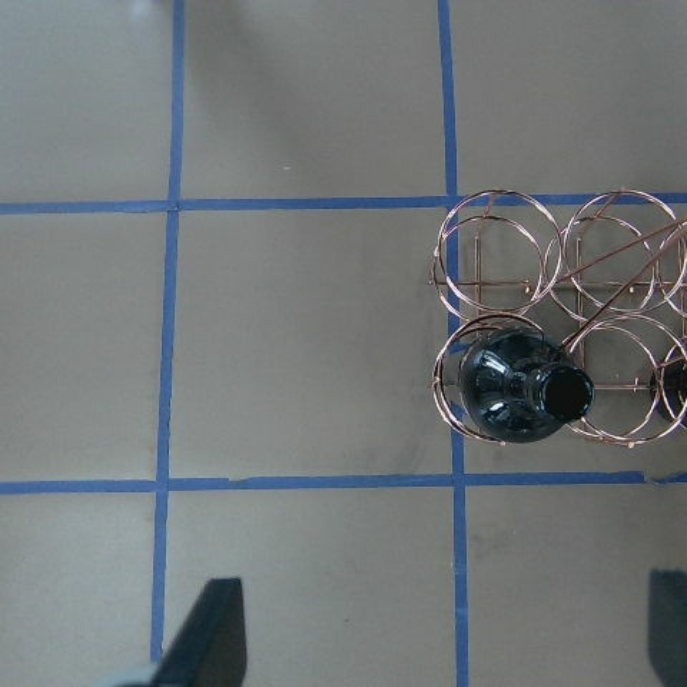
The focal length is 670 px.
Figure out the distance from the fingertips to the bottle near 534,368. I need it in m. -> 0.187 metres
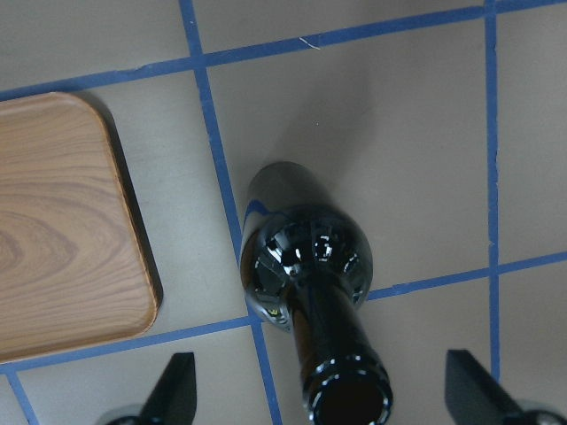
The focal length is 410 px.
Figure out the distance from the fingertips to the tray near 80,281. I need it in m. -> 0.293 metres
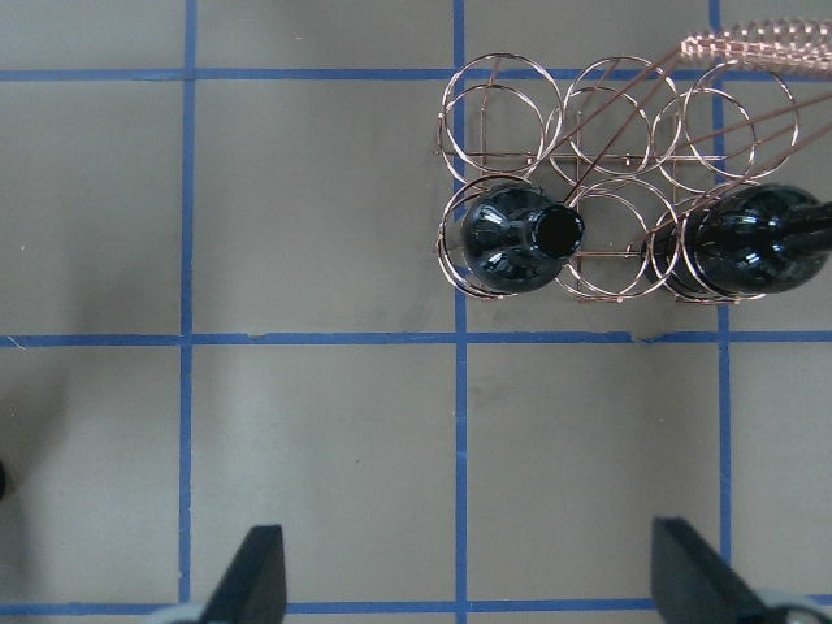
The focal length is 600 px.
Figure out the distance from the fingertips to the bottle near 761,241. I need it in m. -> 0.313 metres
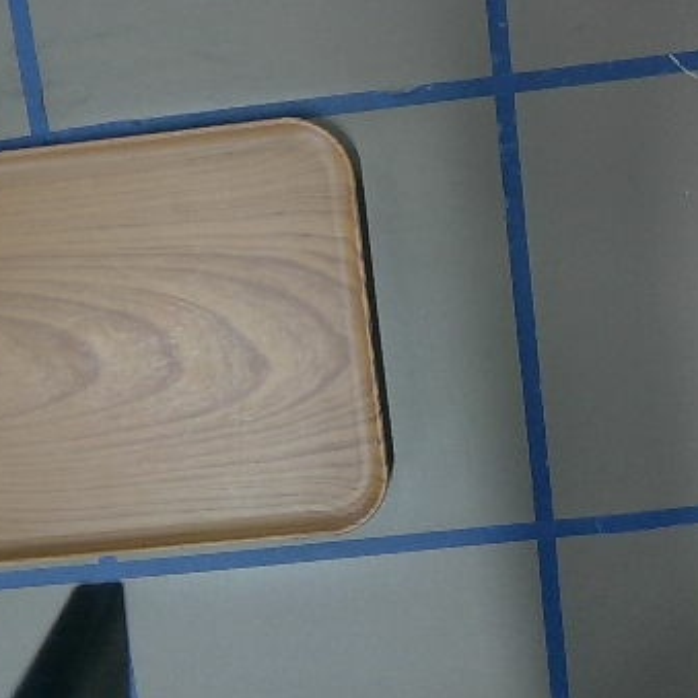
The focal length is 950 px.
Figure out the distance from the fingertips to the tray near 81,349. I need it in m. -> 0.388 metres
